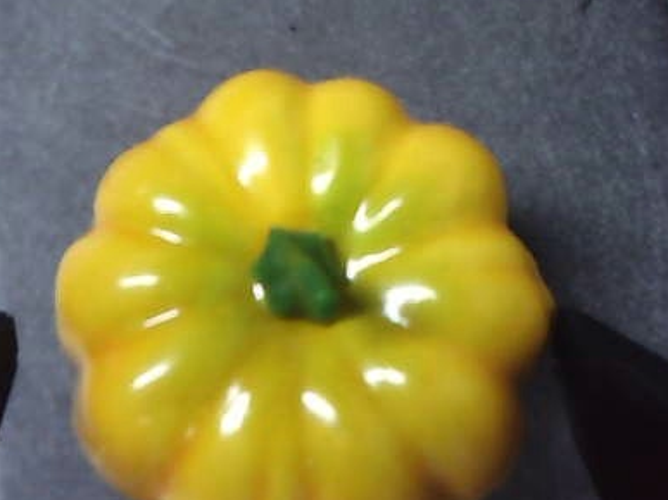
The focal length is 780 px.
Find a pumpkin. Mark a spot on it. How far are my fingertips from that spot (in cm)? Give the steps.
Where the fingertips would meet: pixel (290, 335), depth ≈ 12.3 cm
Pumpkin: pixel (296, 314), depth ≈ 11.0 cm
Ahead = object depth - fingertip depth = 11.0 - 12.3 = -1.3 cm
Right of the fingertips ≈ 0.1 cm
Down from the fingertips ≈ -0.6 cm
Total distance = sqrt(ahead^2 + right^2 + down^2) = sqrt((-1.3)^2 + 0.1^2 + (-0.6)^2) = 1.4 cm
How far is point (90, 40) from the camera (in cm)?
18.9
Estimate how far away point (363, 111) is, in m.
0.12
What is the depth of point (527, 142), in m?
0.17
